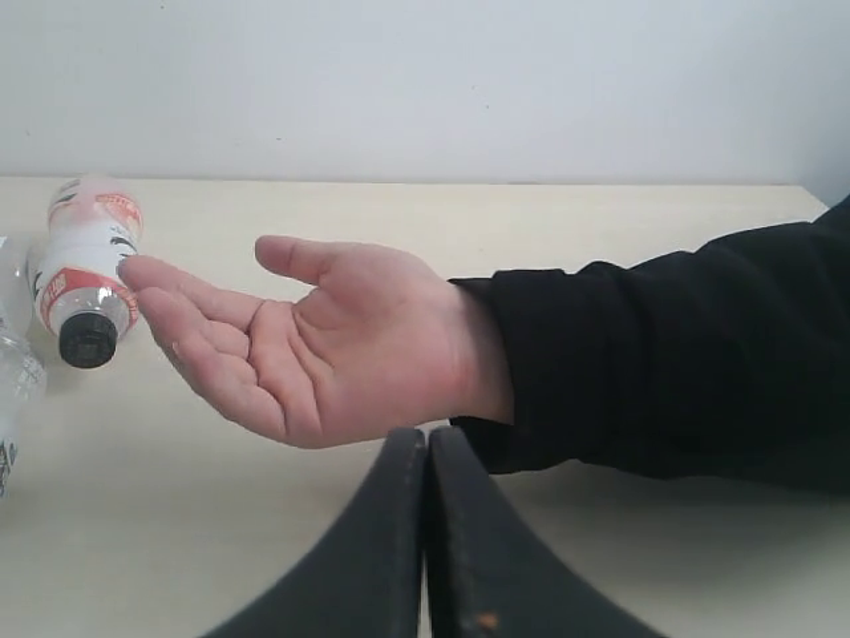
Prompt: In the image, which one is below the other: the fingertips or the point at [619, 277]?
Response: The fingertips appear below the point at [619, 277] in the image.

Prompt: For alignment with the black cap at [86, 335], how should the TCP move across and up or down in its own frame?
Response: The alignment correction needed for the black cap at [86, 335] in the end effector's frame is 19.3 centimeters to the left and 8.2 centimeters down.

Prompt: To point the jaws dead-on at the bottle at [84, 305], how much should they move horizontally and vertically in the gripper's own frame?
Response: To center the bottle at [84, 305] on the tool axis, the gripper moves 20.1 centimeters to the left and 7.1 centimeters down.

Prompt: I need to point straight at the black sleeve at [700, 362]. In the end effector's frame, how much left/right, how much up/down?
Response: It's 11.1 centimeters to the right and 4.5 centimeters down in the gripper's frame.

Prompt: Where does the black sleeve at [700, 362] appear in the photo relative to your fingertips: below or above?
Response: The black sleeve at [700, 362] appears above the fingertips in the photo.

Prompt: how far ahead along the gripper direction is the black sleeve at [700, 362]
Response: 13.6 centimeters ahead.

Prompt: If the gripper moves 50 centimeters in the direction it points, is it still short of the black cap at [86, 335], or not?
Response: Nope.

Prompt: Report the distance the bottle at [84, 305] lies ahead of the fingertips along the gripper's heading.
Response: The bottle at [84, 305] is 26.9 centimeters ahead.

